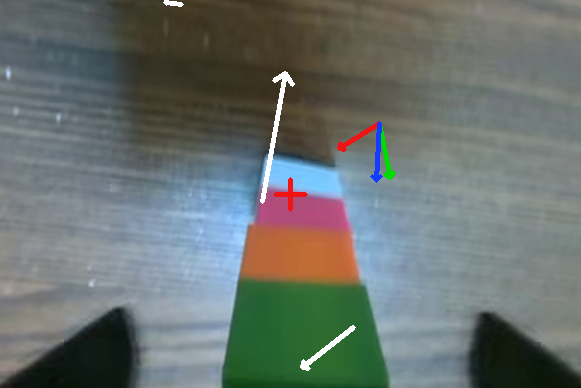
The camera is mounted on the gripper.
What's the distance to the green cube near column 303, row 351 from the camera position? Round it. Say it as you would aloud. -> Three inches
